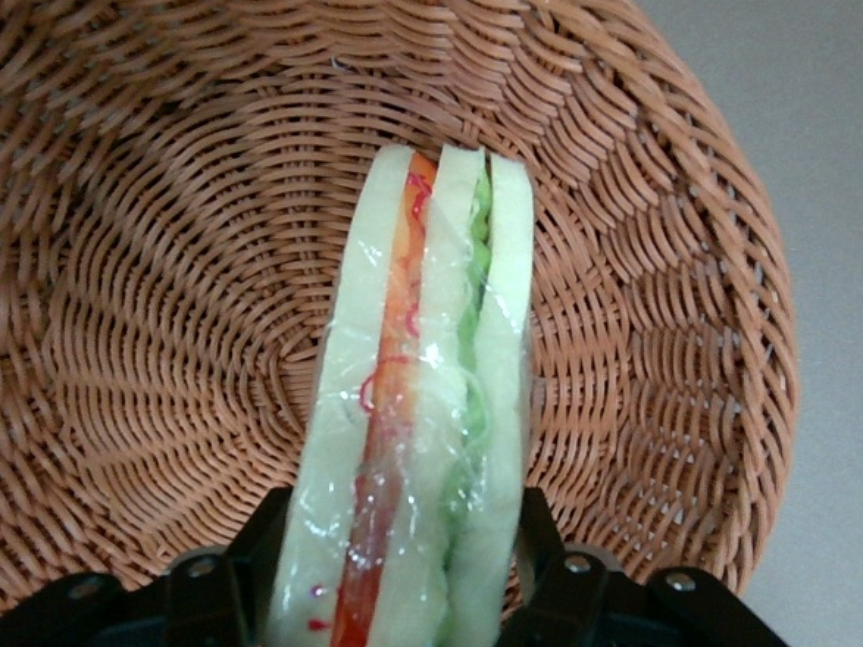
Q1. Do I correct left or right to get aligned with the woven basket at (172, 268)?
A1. left

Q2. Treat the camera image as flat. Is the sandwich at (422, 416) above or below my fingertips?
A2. above

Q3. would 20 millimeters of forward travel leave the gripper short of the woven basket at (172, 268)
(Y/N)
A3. Y

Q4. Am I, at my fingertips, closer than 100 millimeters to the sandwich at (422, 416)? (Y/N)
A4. Y

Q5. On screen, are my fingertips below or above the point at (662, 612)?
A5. above

